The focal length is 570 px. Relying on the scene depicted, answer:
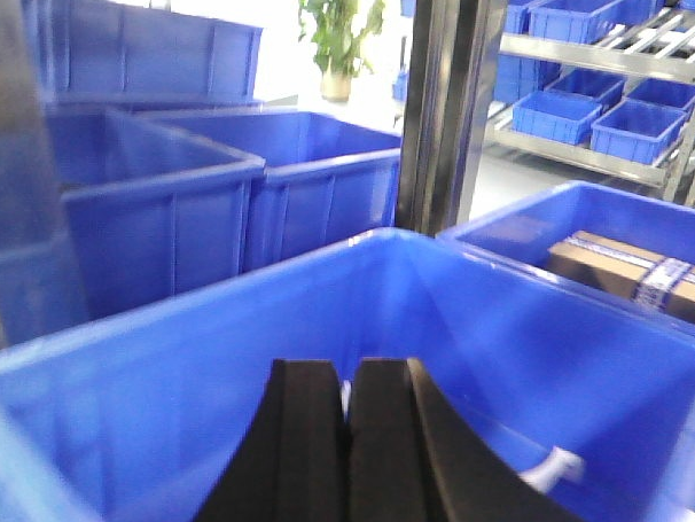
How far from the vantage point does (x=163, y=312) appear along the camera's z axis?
0.386m

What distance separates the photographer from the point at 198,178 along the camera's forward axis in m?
0.624

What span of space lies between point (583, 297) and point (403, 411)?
433 mm

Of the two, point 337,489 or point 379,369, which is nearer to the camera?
point 337,489

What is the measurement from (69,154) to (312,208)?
1.242 feet

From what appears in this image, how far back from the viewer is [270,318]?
1.553 feet

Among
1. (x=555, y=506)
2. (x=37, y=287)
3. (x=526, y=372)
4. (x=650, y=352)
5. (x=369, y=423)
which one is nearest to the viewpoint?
(x=555, y=506)

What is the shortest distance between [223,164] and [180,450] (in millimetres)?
394

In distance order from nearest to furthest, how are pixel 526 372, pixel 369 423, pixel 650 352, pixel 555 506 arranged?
pixel 555 506 < pixel 369 423 < pixel 650 352 < pixel 526 372

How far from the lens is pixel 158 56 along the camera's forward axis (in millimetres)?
1029

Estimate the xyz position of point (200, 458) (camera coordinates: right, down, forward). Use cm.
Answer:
(-11.9, 16.0, 46.8)

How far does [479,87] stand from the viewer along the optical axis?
818mm

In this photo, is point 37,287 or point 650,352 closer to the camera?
point 37,287

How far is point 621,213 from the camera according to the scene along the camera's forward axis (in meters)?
0.889

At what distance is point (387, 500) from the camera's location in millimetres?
80

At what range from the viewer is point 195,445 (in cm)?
45.8

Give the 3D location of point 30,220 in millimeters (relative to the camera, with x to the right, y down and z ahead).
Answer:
(-207, -26, 375)

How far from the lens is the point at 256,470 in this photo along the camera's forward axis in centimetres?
8.1

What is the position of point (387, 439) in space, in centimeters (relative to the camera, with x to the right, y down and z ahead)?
(0.6, 2.9, 9.2)

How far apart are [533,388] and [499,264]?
0.398 feet

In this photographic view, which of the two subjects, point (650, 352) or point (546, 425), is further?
point (546, 425)

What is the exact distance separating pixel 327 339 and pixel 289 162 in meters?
0.656

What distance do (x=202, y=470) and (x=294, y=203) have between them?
38.8 cm
